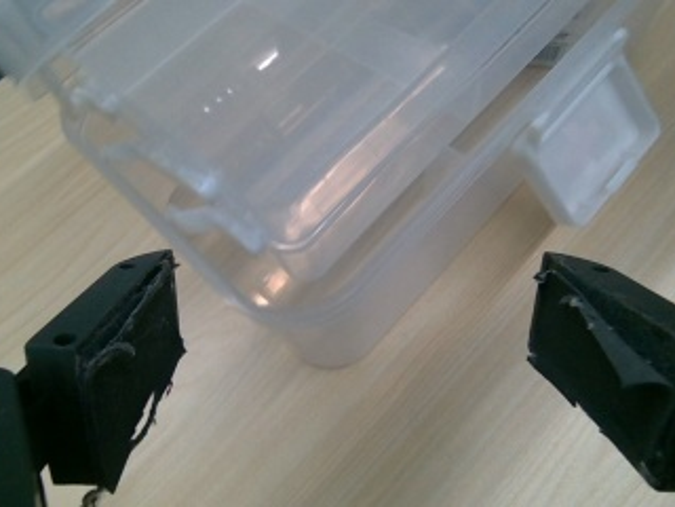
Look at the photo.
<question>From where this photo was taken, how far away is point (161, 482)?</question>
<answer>23.3 centimetres.</answer>
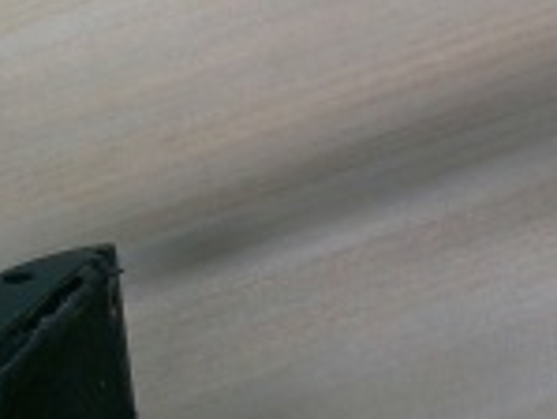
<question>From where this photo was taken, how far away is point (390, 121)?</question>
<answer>12.3 centimetres.</answer>
